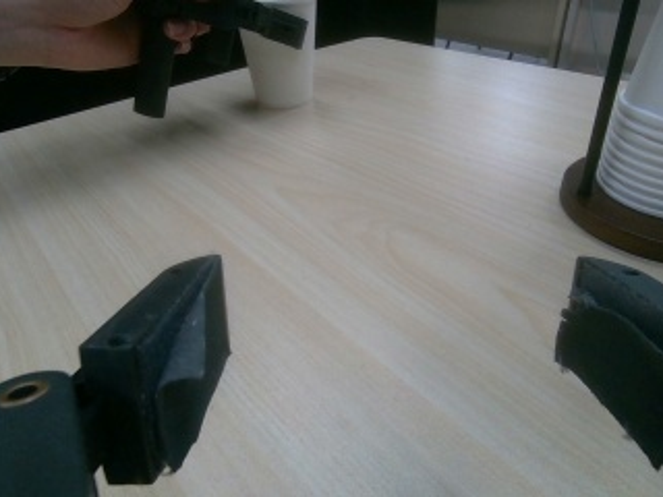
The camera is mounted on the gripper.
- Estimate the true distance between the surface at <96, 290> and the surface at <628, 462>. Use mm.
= 235
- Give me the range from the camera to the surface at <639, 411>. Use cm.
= 7.4
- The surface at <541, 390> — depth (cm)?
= 15.9
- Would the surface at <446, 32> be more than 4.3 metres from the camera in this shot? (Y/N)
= N
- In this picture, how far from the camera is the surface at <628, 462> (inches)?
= 5.4
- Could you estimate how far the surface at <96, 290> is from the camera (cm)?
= 23.0
